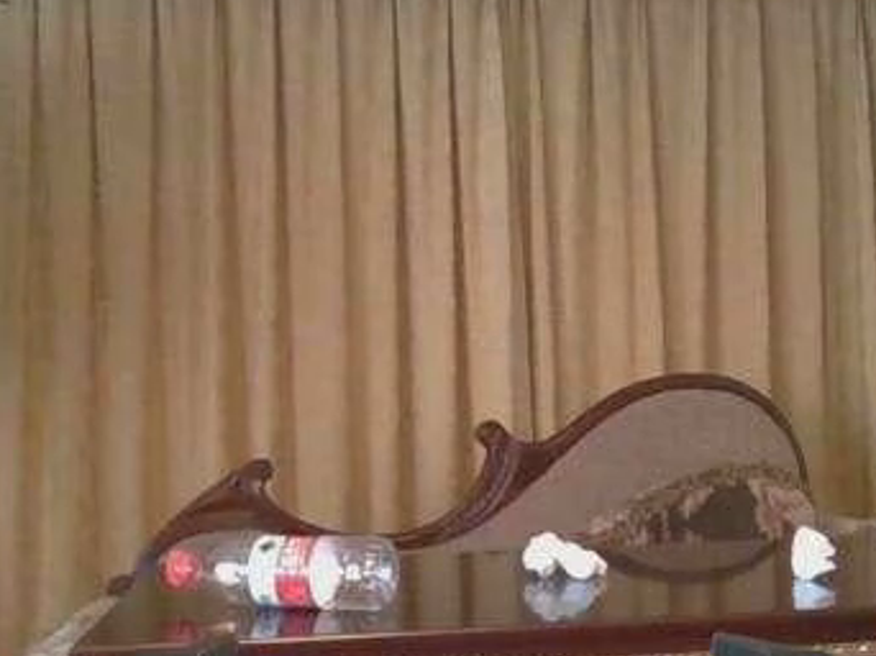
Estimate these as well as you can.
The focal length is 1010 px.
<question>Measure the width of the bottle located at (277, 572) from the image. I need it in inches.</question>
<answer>approximately 2.3 inches</answer>
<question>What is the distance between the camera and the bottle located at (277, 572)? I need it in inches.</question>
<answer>approximately 33.9 inches</answer>
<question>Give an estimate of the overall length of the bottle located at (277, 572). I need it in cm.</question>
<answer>approximately 21.2 centimeters</answer>
